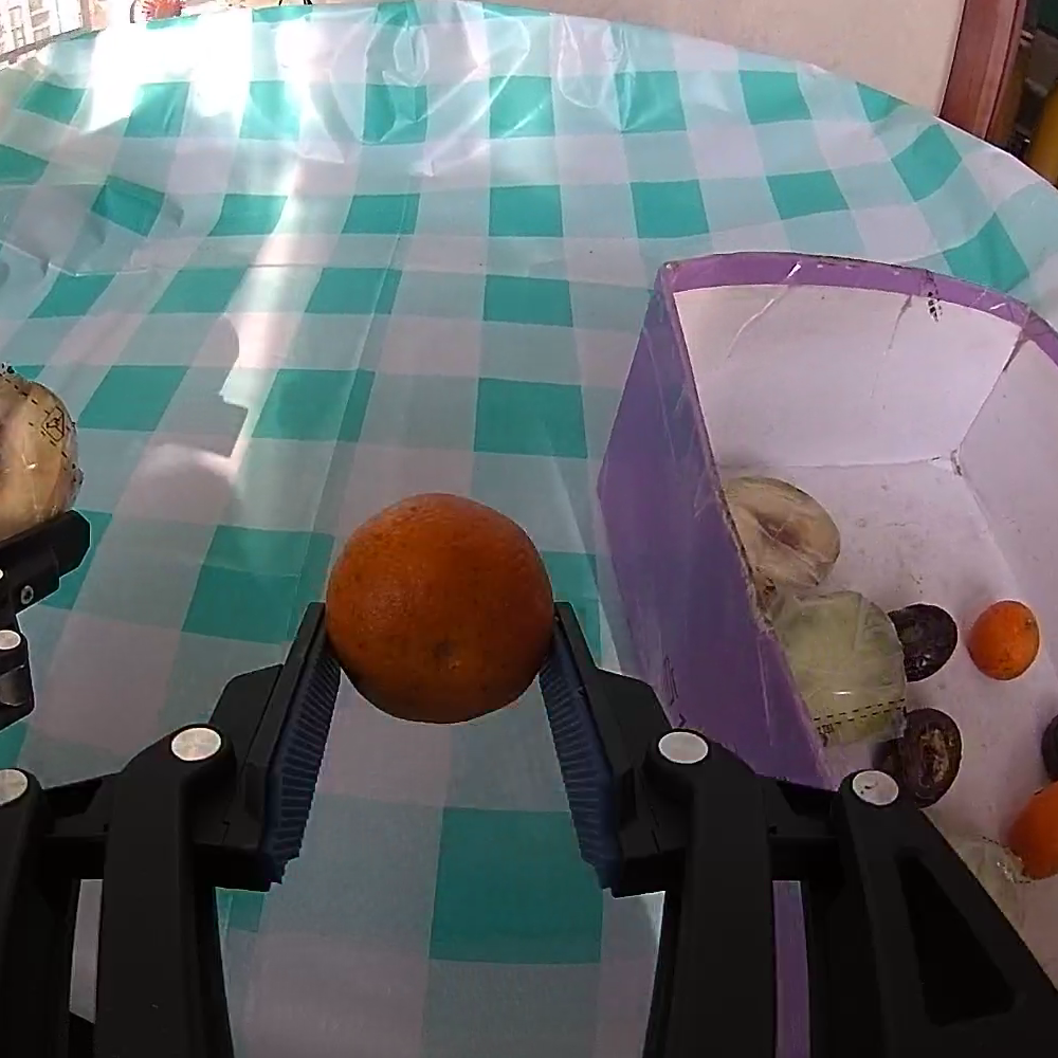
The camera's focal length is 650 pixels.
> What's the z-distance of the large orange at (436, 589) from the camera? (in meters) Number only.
0.097
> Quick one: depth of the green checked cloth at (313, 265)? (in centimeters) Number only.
44.0
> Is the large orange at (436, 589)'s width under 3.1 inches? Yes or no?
Yes
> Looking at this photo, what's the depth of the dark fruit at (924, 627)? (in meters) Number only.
0.213
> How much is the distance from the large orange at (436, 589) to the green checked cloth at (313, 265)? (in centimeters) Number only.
38.8
